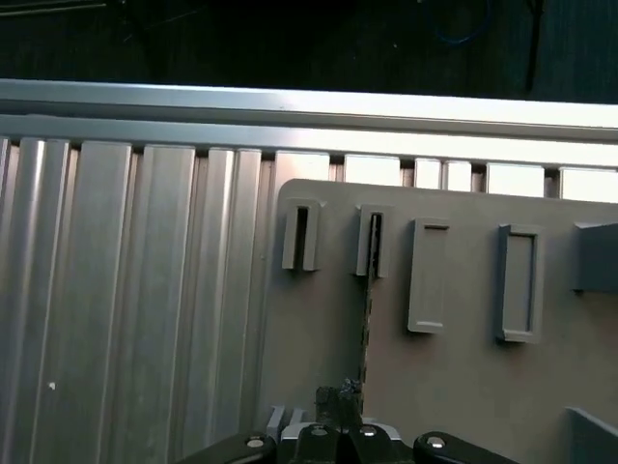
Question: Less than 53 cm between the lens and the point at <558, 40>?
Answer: no

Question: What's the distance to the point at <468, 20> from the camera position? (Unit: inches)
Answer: roughly 41.0 in

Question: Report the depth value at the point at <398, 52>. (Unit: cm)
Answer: roughly 104.9 cm

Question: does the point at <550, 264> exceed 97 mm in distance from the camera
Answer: yes

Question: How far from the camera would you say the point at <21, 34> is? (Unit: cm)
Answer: roughly 114.6 cm

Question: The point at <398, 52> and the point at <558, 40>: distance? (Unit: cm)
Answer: roughly 43.2 cm

